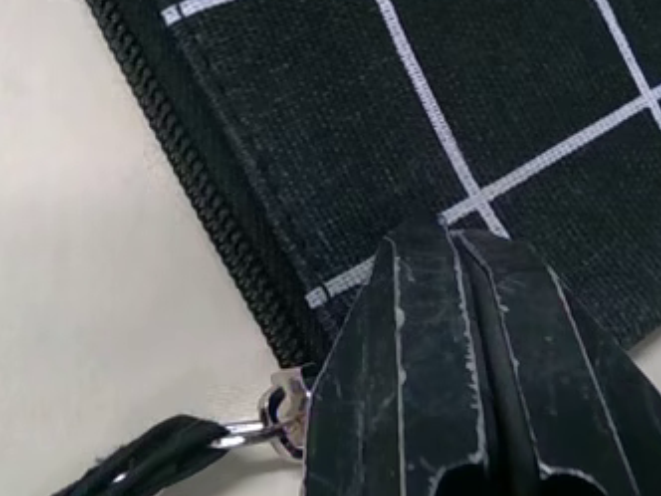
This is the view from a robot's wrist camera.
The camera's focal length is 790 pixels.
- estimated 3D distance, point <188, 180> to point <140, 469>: 3.6 cm
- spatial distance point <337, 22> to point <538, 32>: 3.4 cm
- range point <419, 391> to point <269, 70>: 5.3 cm
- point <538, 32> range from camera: 11.9 cm
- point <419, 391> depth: 6.5 cm
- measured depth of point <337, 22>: 10.6 cm
